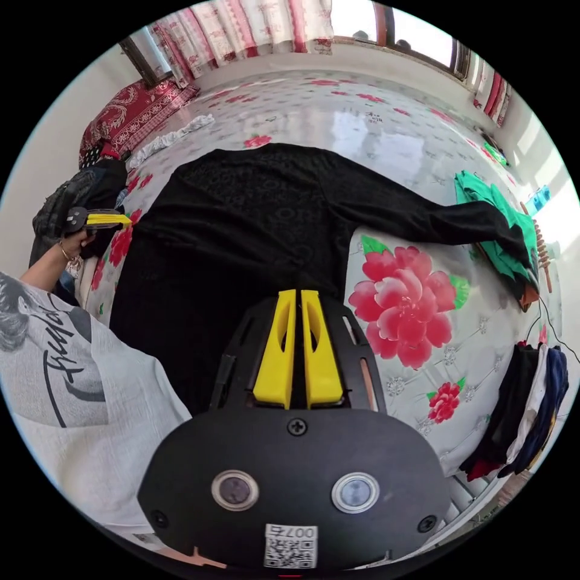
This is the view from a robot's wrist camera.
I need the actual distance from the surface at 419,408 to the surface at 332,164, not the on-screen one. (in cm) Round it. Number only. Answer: 47
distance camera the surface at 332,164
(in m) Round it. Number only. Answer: 0.28
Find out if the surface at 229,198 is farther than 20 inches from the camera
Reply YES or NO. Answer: NO.
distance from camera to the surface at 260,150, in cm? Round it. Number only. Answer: 32
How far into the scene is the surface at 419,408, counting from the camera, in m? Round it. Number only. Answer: 0.18
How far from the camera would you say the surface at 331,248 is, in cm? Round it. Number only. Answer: 25
